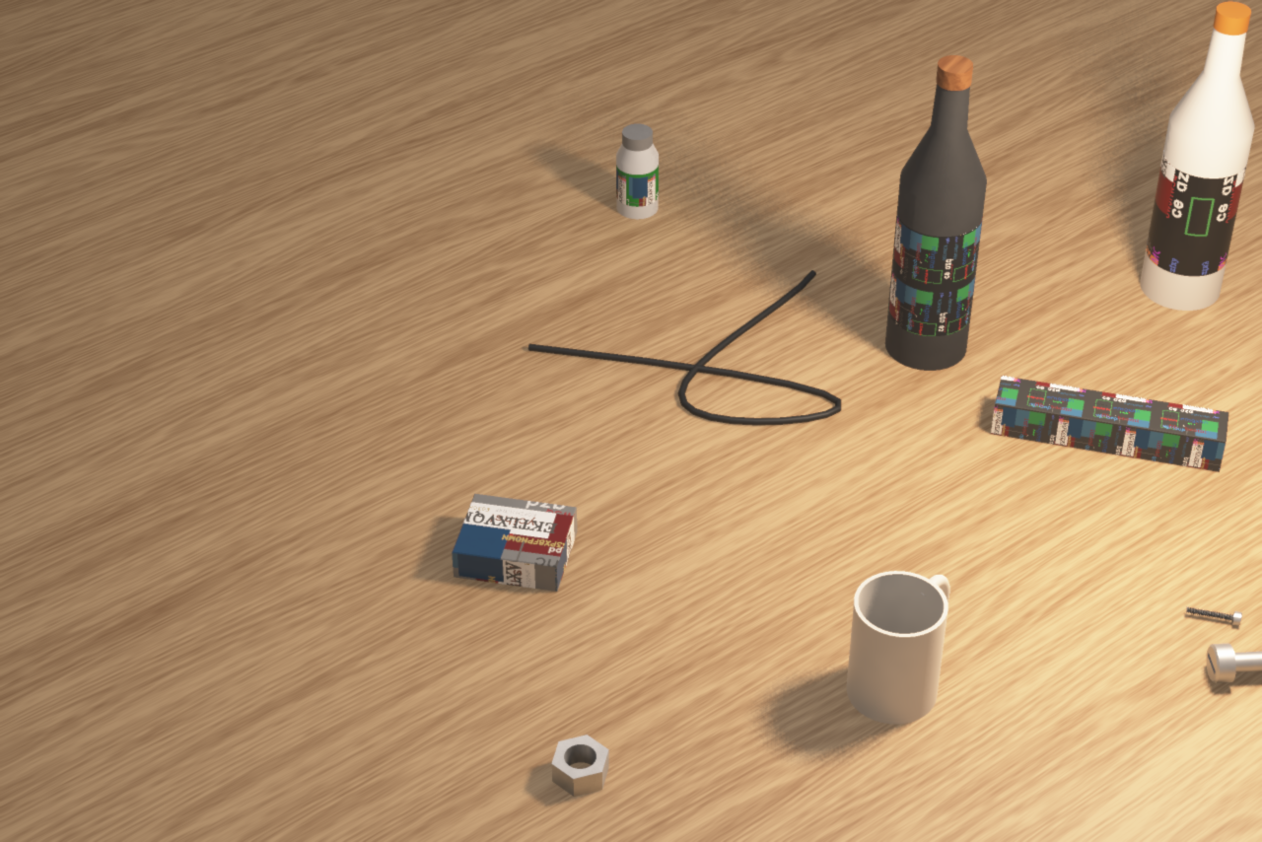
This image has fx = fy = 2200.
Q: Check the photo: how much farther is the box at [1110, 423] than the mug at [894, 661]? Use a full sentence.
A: The box at [1110, 423] is farther from the camera than the mug at [894, 661] by 0.9 ft.
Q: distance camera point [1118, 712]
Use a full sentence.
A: Seen from the camera, point [1118, 712] lies at a depth of 5.6 ft.
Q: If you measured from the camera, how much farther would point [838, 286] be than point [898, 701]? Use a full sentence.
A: Seen from the camera, point [838, 286] lies further off than point [898, 701] by about 1.5 ft.
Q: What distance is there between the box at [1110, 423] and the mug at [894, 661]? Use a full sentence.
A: The vector from the box at [1110, 423] to the mug at [894, 661] has a length of 1.3 ft.
